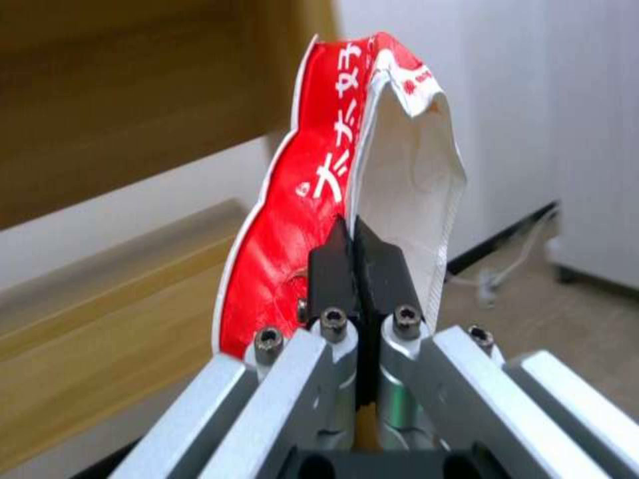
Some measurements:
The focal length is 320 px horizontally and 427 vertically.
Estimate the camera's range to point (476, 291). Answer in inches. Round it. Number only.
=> 45
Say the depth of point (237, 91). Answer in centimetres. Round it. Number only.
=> 48
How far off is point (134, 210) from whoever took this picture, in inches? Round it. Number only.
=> 33
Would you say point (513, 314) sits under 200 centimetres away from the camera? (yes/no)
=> Yes
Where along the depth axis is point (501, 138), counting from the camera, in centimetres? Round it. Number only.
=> 131
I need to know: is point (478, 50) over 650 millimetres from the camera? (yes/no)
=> Yes
